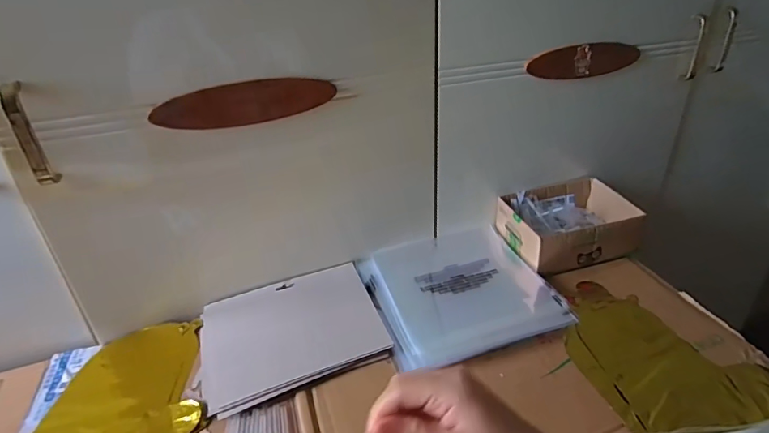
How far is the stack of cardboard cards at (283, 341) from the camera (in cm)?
57.2
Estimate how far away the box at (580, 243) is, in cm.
73.3
